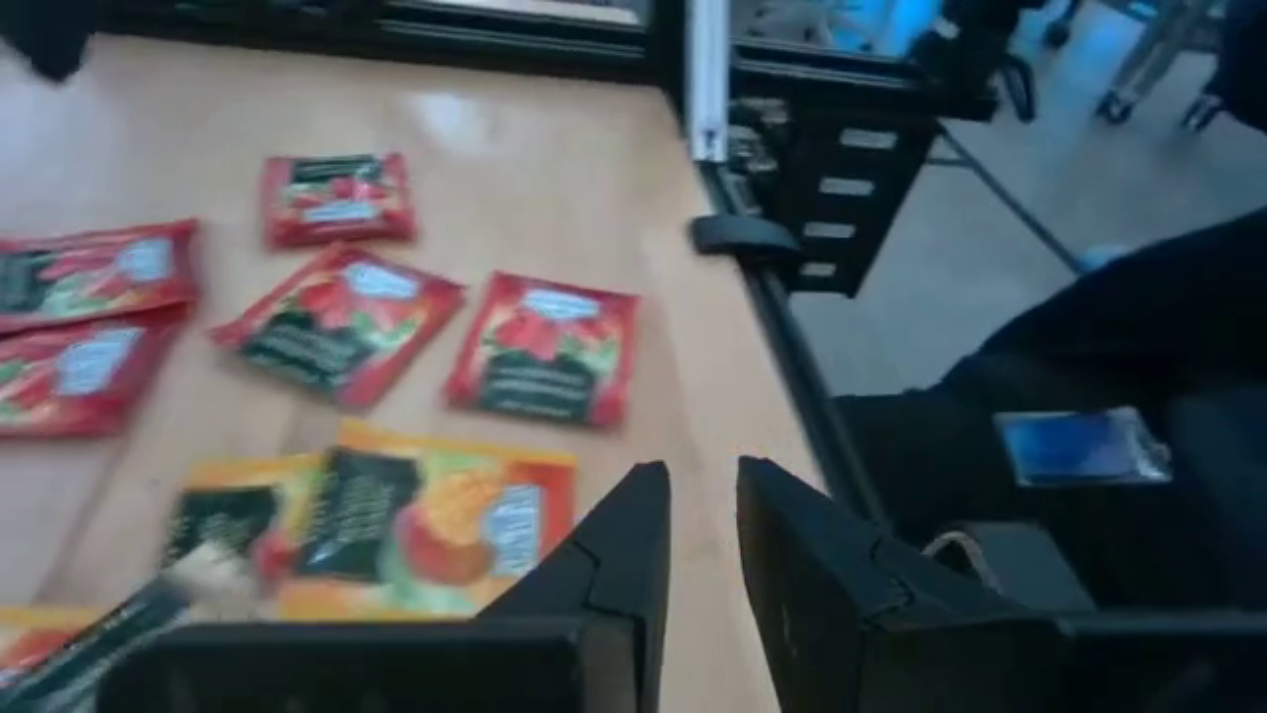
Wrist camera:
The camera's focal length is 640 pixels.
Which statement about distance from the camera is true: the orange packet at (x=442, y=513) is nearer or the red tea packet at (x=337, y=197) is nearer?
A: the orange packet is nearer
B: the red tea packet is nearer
A: the orange packet is nearer
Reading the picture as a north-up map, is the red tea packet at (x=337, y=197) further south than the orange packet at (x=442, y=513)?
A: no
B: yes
A: no
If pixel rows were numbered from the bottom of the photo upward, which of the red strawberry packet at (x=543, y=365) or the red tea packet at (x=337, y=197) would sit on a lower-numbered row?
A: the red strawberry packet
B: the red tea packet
A: the red strawberry packet
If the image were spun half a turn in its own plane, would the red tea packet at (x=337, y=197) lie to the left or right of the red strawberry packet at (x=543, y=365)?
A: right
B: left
A: right
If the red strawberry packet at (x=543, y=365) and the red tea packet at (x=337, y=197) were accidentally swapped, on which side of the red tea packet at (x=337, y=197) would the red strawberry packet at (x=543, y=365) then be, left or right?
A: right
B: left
B: left
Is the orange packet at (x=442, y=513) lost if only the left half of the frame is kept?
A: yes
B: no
B: no
